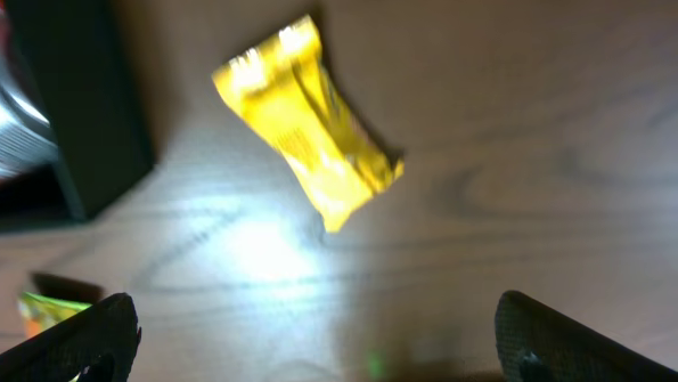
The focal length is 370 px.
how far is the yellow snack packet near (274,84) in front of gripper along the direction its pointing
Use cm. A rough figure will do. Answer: 14 centimeters
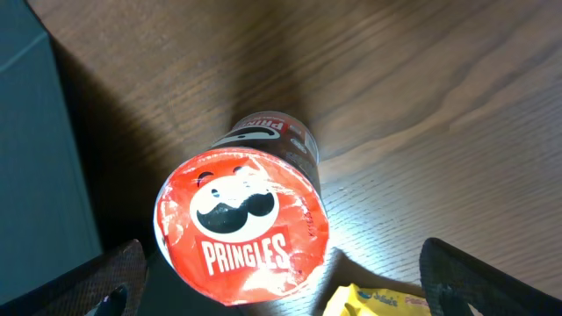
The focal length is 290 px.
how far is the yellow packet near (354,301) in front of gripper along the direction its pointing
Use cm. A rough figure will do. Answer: 8 centimeters
